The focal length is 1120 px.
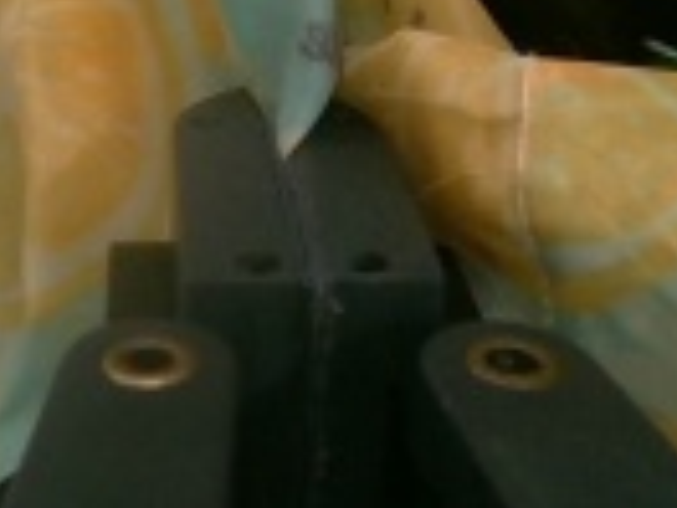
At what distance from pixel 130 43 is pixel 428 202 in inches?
1.28

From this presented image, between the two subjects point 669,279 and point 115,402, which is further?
point 669,279

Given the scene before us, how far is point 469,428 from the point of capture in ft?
0.23

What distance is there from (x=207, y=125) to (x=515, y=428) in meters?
0.04

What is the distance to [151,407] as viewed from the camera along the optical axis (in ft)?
0.22

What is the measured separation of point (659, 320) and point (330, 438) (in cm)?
2.8

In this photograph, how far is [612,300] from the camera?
9.2 cm

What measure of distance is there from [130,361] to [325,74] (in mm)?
37

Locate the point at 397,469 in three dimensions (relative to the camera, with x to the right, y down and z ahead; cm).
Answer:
(0.4, 1.5, 8.2)

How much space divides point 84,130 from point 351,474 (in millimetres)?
39

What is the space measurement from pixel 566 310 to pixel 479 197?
0.036ft

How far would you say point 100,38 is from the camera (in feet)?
0.34

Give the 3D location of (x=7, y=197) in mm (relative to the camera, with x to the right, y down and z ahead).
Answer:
(-33, -5, 107)

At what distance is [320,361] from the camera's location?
8.0 centimetres

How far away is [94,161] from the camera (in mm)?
99

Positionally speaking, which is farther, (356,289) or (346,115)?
(346,115)

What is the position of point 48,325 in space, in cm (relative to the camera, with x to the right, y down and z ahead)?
(-2.6, 0.6, 9.8)

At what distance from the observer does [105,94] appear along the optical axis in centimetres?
10.1

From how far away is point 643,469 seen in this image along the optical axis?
67 mm

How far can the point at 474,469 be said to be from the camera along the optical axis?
0.219 ft
